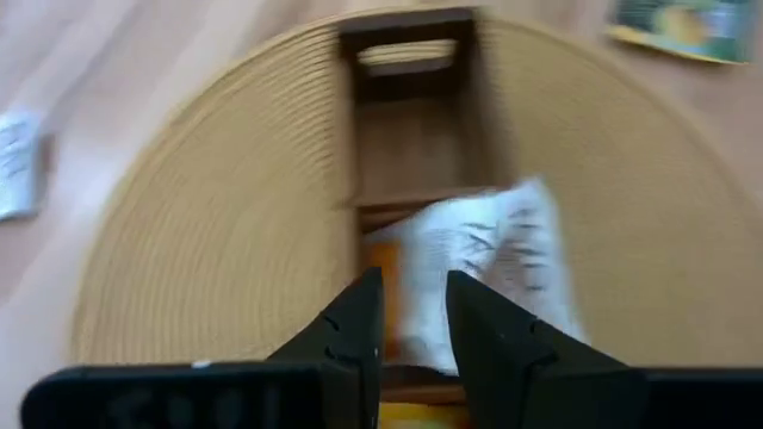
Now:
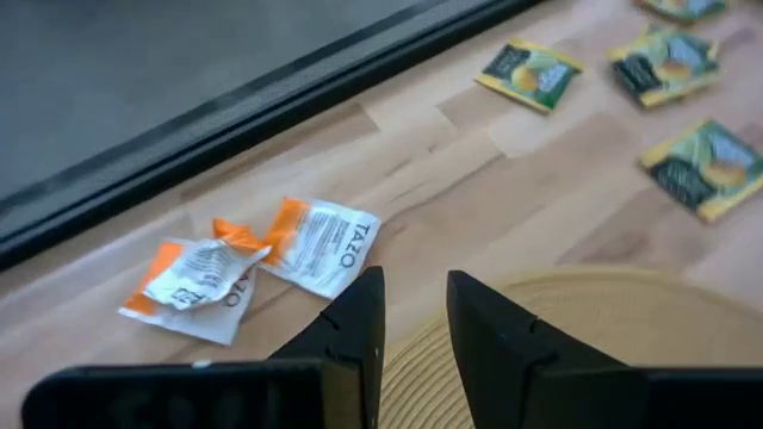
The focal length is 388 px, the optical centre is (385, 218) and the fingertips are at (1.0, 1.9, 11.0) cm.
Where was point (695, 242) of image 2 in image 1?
out of view
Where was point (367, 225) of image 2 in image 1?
[19, 121]
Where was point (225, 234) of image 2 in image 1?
out of view
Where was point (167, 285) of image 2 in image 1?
out of view
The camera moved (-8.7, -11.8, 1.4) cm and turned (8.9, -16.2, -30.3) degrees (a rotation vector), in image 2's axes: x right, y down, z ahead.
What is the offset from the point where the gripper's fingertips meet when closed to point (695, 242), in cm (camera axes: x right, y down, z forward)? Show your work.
Same point in image 1: out of view, so can't triangulate
Estimated depth ≈ 26.4 cm
Right of the camera ≈ 21.5 cm
Down from the camera ≈ 1.7 cm
Offset = (right, down, depth) - fingertips = (21.5, 1.7, 26.4) - (1.0, 1.9, 11.0) = (20.5, -0.2, 15.4) cm
Between the fingers? no
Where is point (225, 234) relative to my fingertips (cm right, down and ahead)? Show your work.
Same point in image 1: out of view, so can't triangulate
Estimated depth ≈ 27.3 cm
Right of the camera = (x - centre x) · depth / focal length = (225 - 385) · 27.3 / 388 = -11.3 cm
Down from the camera = (y - centre y) · depth / focal length = (234 - 218) · 27.3 / 388 = 1.1 cm
Offset = (right, down, depth) - fingertips = (-11.3, 1.1, 27.3) - (1.0, 1.9, 11.0) = (-12.3, -0.8, 16.3) cm
Between the fingers? no
